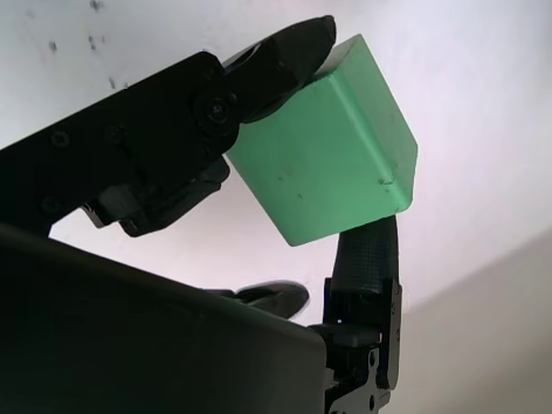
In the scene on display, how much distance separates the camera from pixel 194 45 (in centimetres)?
25.3

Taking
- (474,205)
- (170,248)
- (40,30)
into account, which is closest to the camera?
(40,30)

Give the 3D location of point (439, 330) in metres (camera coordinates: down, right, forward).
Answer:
(0.151, 0.200, 0.553)

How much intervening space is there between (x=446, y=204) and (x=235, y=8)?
30.0 centimetres

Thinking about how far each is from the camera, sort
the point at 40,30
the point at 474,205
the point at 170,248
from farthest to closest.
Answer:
the point at 474,205 → the point at 170,248 → the point at 40,30

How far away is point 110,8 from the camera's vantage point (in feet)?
0.742

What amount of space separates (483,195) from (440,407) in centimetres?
24.4

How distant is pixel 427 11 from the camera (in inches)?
11.64

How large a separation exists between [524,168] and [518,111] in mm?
92

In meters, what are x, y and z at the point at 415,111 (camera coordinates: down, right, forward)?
(-0.073, 0.107, 0.352)

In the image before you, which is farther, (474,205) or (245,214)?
(474,205)

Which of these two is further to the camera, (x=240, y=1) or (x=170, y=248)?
(x=170, y=248)

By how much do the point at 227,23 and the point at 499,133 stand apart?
288mm

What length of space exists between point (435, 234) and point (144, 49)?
13.99 inches

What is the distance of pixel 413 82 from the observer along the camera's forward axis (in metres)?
0.331

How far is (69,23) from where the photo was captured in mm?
225

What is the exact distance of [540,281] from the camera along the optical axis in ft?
1.905

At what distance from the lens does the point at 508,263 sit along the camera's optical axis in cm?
59.3

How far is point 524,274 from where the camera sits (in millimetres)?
586

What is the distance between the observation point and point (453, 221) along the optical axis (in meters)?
0.483

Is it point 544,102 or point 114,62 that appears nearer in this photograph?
point 114,62

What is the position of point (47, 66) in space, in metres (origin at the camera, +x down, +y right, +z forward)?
(-0.071, -0.115, 0.234)

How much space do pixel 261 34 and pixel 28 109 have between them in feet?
0.430
